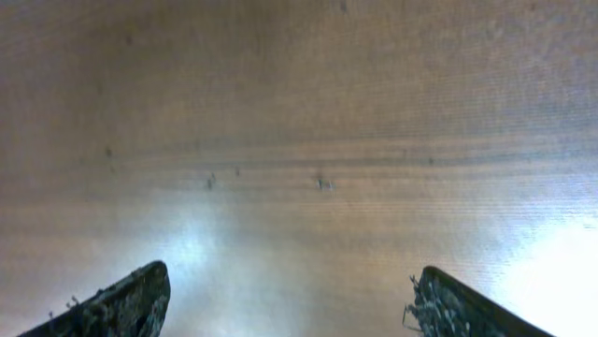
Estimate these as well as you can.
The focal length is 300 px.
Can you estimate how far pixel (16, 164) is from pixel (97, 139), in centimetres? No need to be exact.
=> 17
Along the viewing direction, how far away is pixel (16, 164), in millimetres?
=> 393
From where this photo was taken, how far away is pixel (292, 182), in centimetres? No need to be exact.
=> 25
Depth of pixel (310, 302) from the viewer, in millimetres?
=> 282
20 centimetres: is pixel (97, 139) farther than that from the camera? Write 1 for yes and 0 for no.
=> 1
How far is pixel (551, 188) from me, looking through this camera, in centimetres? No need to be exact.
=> 19
